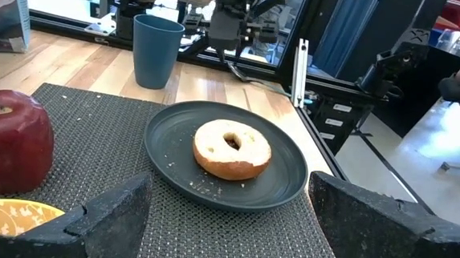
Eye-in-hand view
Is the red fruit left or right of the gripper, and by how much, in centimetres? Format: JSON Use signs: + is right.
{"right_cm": -15.3}

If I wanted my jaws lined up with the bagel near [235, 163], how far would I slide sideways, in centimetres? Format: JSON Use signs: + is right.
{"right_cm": 1.9}

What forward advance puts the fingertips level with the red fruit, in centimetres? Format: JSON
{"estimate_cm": 7.3}

